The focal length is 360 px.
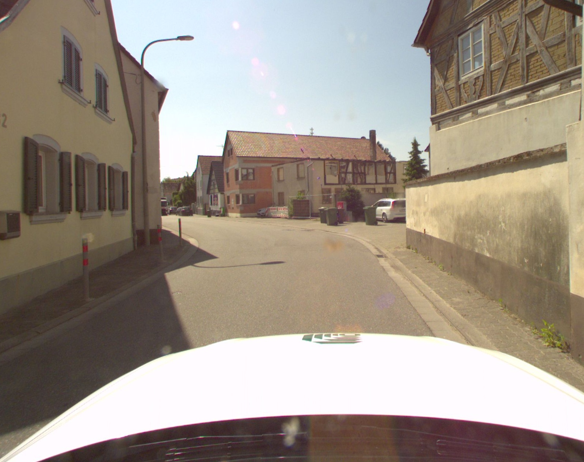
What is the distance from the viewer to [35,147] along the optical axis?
21.2ft

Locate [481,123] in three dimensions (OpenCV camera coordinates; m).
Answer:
(4.92, -2.72, 8.56)

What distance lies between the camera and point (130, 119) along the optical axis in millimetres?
12388

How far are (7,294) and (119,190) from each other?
6371 millimetres

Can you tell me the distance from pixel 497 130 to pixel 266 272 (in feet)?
21.1

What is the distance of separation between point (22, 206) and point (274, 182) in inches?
1284

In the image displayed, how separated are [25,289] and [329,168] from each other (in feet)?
107

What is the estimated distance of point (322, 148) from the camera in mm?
46967

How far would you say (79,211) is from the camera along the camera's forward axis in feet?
27.9

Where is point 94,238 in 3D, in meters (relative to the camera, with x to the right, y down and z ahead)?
(-4.82, 0.15, 9.42)

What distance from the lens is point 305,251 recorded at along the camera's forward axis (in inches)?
427

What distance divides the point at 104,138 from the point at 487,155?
1019 cm

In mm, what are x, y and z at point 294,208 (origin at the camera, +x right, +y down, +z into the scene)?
(378, -2021, 31305)

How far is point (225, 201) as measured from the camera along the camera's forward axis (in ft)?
160

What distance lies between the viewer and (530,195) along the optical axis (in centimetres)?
374

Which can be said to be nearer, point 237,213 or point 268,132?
point 237,213

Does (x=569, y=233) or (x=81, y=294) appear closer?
(x=569, y=233)

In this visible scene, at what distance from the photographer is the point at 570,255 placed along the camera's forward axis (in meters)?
2.93

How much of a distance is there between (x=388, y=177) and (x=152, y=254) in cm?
2931

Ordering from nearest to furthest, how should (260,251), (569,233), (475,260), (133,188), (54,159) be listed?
(569,233) → (475,260) → (54,159) → (260,251) → (133,188)

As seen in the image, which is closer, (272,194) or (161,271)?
(161,271)

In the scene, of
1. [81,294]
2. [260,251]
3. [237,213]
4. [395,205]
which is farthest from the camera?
[237,213]

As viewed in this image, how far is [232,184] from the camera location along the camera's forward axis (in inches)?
1769
